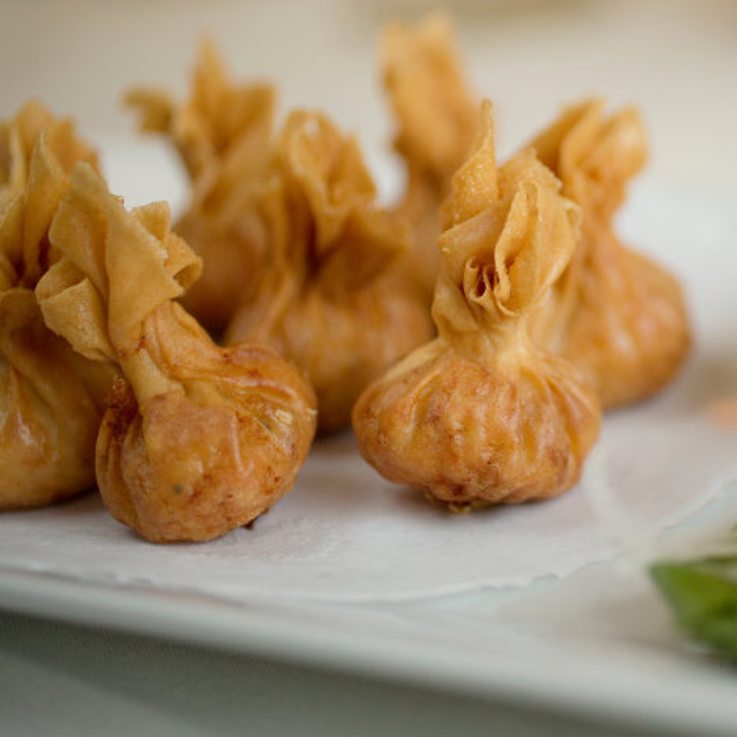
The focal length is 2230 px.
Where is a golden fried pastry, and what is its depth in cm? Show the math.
Pixel: (488, 353)
Edge pixels: (463, 507), (488, 112)
Span in pixels = √((488 - 463)² + (507 - 112)²) = 396 px
Physical span ≈ 6.4 cm
Depth = focal length × physical span / span in pixels = 2230 × 6.4 / 396 = 36.0 cm
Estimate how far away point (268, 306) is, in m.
0.401
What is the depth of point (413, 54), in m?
0.436
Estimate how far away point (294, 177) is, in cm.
39.4
